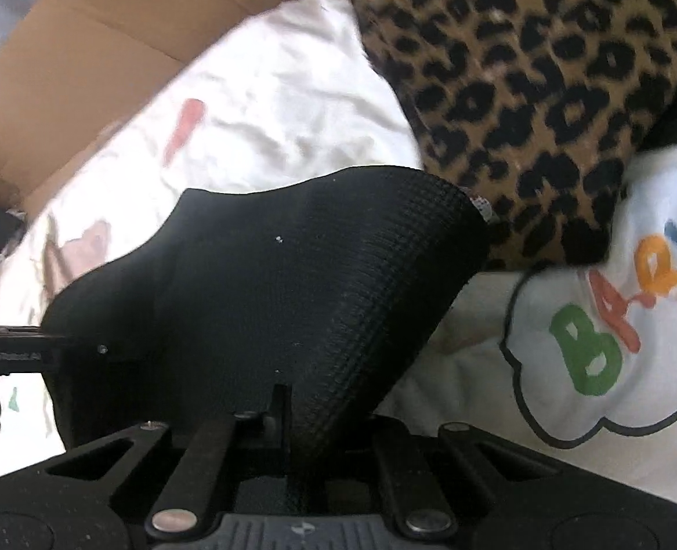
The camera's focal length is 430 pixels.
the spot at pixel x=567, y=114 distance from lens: 174 millimetres.
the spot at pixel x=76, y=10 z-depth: 343 millimetres.
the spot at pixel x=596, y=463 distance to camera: 155 millimetres.
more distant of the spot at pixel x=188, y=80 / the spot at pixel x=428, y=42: The spot at pixel x=188, y=80.
